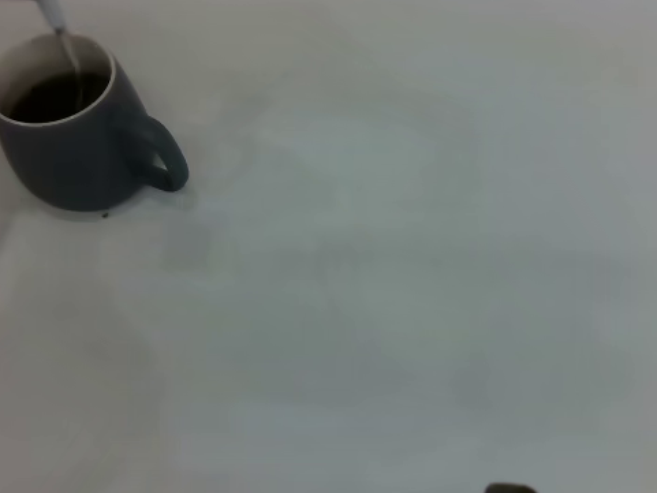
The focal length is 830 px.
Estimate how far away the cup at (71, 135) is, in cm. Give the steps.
True size ≈ 9.4 cm
Endpoints: (18, 175), (135, 89)
Size in pixels = √((135 - 18)² + (175 - 89)²) = 145 px
Distance from the camera = focal length × true size / size in pixels = 830 × 9.4 / 145 = 53.8 cm
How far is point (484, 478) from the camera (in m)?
0.483
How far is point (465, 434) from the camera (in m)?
0.496
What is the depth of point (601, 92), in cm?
63.4
